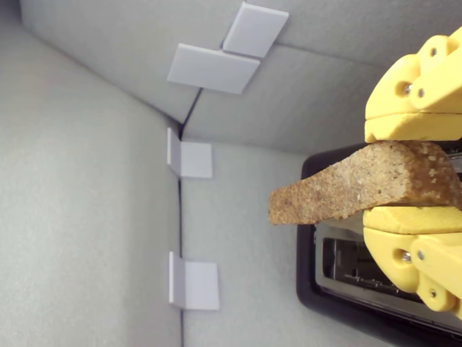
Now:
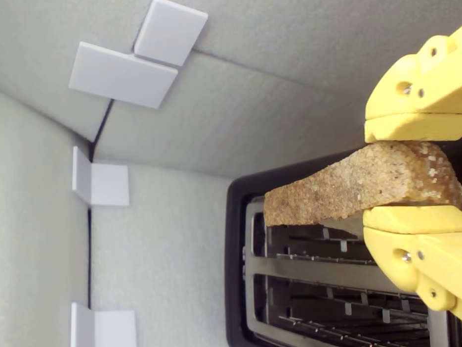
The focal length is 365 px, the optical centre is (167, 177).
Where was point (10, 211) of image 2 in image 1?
[125, 179]
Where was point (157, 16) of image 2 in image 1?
[244, 19]
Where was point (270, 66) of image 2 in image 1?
[346, 52]
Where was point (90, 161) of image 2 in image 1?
[180, 140]
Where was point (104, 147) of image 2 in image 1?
[191, 128]
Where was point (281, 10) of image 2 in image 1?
[356, 5]
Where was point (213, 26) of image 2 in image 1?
[293, 23]
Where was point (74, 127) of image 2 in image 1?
[168, 112]
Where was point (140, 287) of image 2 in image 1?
[222, 246]
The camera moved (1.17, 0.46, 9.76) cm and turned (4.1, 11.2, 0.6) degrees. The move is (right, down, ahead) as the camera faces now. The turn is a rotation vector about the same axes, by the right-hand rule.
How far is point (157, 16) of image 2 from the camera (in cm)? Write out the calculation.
Same point in image 1: (244, 19)
Lens distortion: small
With the camera's turn undone = (244, 19) rotated by (-4.1, -11.2, -0.6) degrees = (169, 52)
Parallax in y = 52 - 16 = 36 px
Pixels from centre = 52 - 177 = -125 px
Depth = (focal length * move down - pixels from centre * move ahead) / parallax = (365 * 0.46 - (-125) * 9.76) / 36 = (167.9 - (-1220)) / 36 = 1387.9 / 36 = 38.6 cm
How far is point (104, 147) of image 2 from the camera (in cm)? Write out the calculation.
Same point in image 1: (191, 128)
Lens distortion: small
With the camera's turn undone = (191, 128) rotated by (-4.1, -11.2, -0.6) degrees = (119, 154)
Parallax in x = 119 - 104 = 15 px
Pixels from centre = 119 - 167 = -48 px
Depth = (focal length * move right - pixels from centre * move ahead) / parallax = (365 * 1.17 - (-48) * 9.76) / 15 = (427.05 - (-468.48)) / 15 = 895.53 / 15 = 59.7 cm
